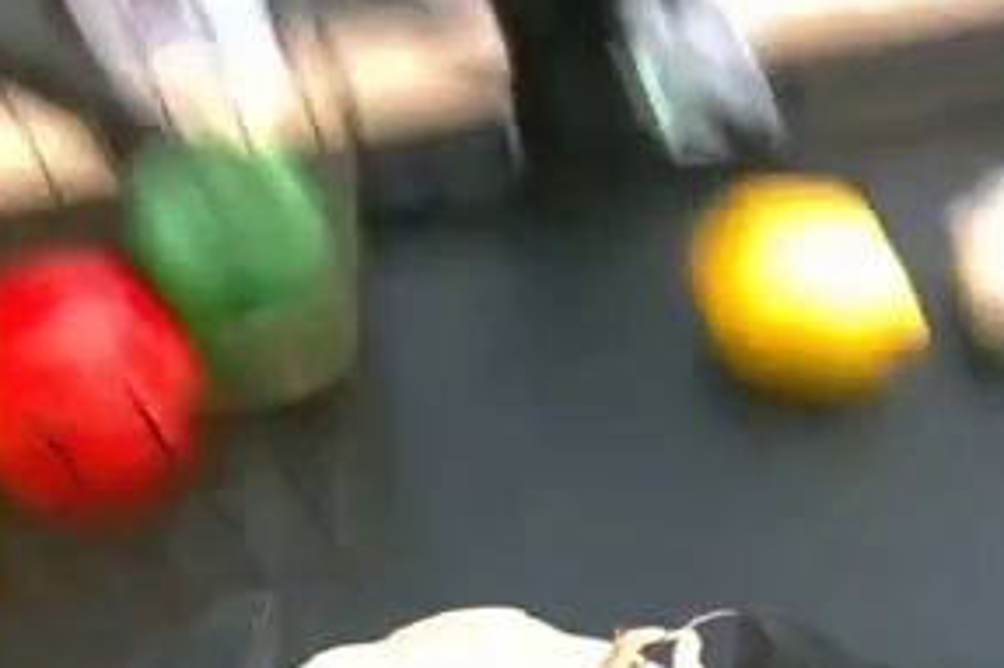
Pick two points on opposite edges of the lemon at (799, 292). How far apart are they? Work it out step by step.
True size ~ 6.5 cm
Edge pixels: (710, 337), (891, 246)
Size in pixels = sqrt((891 - 710)**2 + (337 - 246)**2) = 203 px
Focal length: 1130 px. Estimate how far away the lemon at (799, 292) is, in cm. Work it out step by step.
Distance = focal length * true size / size in pixels = 1130 * 6.5 / 203 = 36.2 cm
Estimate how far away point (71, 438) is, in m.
0.390
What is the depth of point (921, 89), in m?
0.475
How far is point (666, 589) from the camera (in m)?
0.347
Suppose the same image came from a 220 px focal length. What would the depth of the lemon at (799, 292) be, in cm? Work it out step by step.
Distance = focal length * true size / size in pixels = 220 * 6.5 / 203 = 7.0 cm
